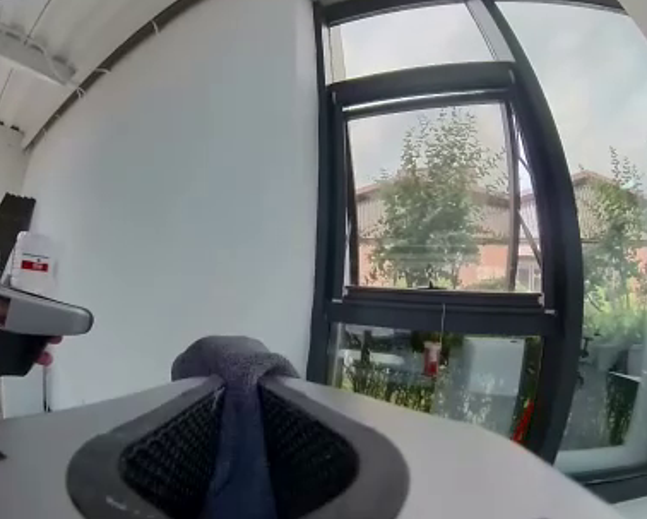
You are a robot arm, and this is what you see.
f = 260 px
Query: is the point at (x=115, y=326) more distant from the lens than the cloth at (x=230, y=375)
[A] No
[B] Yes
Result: B
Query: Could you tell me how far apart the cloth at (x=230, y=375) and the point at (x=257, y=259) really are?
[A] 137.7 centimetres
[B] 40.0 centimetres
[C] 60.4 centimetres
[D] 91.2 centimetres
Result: C
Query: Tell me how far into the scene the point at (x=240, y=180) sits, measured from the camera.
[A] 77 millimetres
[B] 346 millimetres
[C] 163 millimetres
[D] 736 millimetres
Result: D
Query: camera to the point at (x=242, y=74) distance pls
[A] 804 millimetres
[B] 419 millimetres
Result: A
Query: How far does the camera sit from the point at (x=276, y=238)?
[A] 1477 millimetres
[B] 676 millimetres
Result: B
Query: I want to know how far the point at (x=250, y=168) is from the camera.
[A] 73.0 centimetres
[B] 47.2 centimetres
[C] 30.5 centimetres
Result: A
